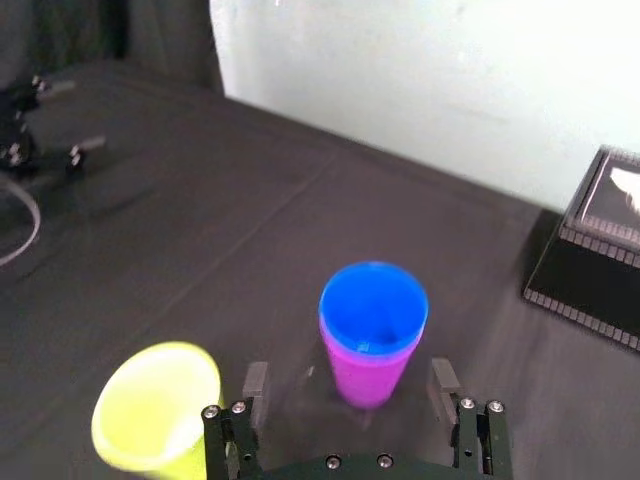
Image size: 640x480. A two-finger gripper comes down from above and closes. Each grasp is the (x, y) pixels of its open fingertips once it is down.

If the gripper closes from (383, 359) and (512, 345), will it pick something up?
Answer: No

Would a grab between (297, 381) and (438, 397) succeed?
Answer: No

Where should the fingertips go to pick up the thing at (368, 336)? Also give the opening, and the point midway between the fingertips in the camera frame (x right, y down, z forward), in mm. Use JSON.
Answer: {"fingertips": [[305, 321], [436, 342]], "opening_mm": 85, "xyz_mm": [30, 56, 257]}

